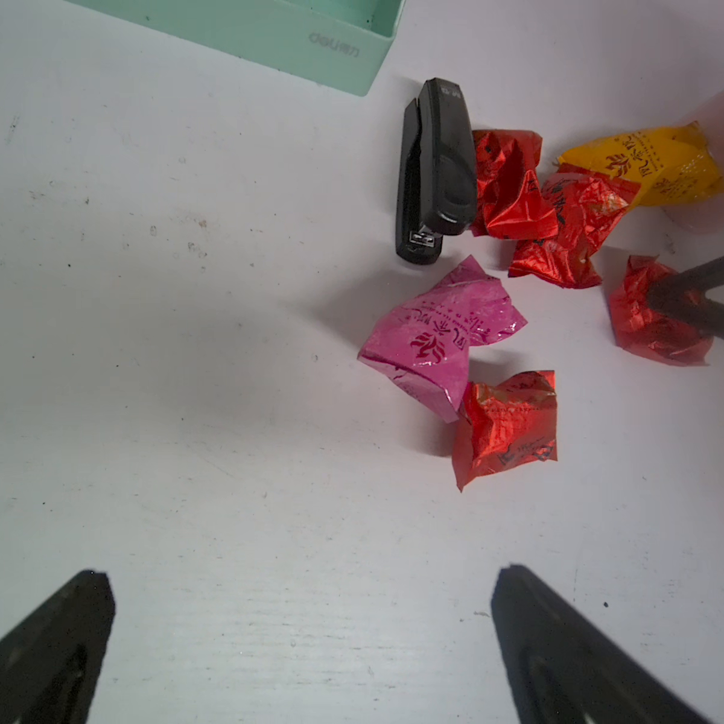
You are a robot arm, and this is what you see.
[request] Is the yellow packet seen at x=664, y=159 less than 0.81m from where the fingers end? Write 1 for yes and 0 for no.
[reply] 1
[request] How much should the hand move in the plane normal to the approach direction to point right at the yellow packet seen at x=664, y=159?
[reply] 0.238m right and 0.076m up
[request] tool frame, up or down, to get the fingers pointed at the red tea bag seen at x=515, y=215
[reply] up
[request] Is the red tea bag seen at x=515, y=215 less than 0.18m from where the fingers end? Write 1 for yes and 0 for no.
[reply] 0
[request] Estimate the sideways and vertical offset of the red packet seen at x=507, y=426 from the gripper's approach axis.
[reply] 0.103m right and 0.036m down
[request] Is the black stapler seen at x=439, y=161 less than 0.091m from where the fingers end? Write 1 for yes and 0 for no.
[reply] 0
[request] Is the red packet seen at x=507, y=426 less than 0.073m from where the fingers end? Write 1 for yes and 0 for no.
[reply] 0
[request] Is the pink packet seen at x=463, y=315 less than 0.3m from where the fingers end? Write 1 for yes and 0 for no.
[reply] 1
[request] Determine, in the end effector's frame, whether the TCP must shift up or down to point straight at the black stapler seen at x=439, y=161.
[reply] up
